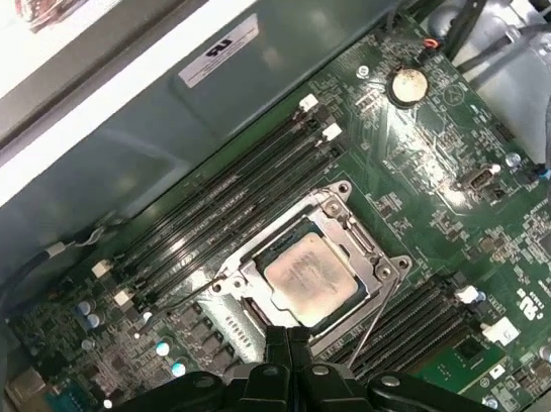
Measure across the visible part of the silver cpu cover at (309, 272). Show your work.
Physical span ≈ 7.5 cm
Edge pixels: (270, 223), (352, 326)
Apparent span = √((352 − 270)² + (326 − 223)²) = 132 px
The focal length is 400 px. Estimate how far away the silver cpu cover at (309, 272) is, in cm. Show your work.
Distance = focal length × physical span ÷ apparent span = 400 × 7.5 ÷ 132 = 22.7 cm
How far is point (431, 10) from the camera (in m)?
0.250
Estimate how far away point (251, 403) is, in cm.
9.2
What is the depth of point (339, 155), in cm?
23.4
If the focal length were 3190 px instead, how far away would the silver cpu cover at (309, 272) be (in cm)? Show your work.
Distance = focal length × physical span ÷ apparent span = 3190 × 7.5 ÷ 132 = 181.2 cm
